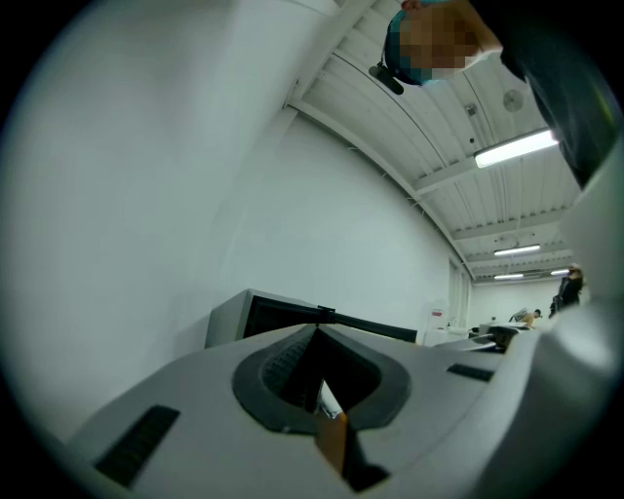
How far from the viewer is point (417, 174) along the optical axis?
2.056 m

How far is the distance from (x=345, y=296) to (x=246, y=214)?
3.385 ft

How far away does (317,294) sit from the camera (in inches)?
43.53

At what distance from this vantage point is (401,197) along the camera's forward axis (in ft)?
7.134

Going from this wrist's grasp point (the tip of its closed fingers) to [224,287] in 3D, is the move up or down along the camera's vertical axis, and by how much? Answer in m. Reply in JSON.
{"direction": "down", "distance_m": 0.176}

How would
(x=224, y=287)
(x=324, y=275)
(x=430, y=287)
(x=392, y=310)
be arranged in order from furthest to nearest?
1. (x=430, y=287)
2. (x=392, y=310)
3. (x=324, y=275)
4. (x=224, y=287)

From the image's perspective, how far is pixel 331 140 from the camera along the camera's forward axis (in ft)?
5.162

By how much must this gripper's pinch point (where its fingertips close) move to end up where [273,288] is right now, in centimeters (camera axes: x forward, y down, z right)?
(84.5, 21.3, -27.1)

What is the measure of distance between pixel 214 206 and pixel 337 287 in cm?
108.8

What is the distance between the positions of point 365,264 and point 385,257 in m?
0.392

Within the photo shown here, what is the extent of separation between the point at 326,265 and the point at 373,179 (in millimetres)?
1474

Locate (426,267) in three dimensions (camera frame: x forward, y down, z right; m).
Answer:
(2.210, 0.318, 2.011)

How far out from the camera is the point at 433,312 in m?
2.080

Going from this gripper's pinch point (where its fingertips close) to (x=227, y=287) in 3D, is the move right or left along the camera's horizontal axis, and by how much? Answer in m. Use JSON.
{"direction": "left", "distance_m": 0.529}

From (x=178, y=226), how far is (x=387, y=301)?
1894mm

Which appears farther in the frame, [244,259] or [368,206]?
[368,206]

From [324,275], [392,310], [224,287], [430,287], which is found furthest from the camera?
[430,287]

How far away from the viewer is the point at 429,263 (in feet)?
7.553

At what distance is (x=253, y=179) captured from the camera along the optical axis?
3.206ft

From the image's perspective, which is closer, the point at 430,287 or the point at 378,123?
the point at 378,123

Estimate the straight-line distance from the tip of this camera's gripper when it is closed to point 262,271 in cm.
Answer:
90.2

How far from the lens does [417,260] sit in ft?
6.768

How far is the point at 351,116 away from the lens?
1478 mm

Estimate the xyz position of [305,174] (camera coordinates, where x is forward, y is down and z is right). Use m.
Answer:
(1.264, -0.687, -0.064)

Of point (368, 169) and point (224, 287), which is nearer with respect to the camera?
point (224, 287)

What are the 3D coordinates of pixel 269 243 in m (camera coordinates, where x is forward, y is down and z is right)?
(0.995, -0.045, -0.298)

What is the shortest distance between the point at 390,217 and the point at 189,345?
2380mm
